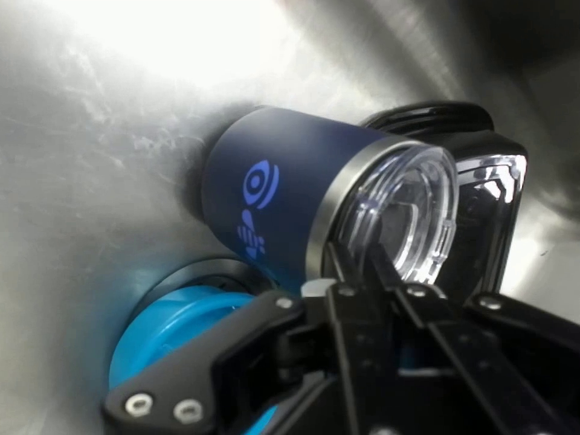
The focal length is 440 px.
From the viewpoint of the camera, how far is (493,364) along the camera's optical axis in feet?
0.297

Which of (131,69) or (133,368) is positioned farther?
(133,368)

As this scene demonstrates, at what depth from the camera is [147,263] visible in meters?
0.250

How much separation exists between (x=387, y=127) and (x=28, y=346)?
9.86 inches

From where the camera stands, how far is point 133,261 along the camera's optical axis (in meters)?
0.245

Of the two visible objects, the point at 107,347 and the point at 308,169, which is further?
the point at 107,347

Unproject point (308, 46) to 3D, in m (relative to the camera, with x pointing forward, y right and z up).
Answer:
(0.259, 0.011, 0.099)

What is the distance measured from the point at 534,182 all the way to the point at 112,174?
360 millimetres

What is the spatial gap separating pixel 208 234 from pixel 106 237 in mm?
58

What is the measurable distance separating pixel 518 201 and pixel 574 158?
103 mm

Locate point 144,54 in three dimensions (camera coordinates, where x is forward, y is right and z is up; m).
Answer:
(0.214, -0.071, 0.079)

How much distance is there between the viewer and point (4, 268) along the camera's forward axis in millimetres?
210

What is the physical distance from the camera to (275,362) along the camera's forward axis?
12.1 centimetres

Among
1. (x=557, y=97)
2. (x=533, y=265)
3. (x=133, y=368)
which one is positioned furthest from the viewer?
(x=533, y=265)

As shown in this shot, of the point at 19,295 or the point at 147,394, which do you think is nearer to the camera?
the point at 147,394

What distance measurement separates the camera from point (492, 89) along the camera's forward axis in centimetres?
33.5

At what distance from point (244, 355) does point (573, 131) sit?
0.347 metres

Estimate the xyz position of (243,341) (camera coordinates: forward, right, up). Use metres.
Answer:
(0.102, -0.011, -0.029)

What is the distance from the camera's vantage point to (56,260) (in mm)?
222

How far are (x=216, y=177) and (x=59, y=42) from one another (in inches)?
3.63

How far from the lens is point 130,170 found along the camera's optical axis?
0.228 m

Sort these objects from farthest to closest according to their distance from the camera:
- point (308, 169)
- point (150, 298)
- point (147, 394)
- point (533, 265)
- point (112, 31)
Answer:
point (533, 265)
point (150, 298)
point (112, 31)
point (308, 169)
point (147, 394)

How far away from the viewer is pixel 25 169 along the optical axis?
0.202 metres
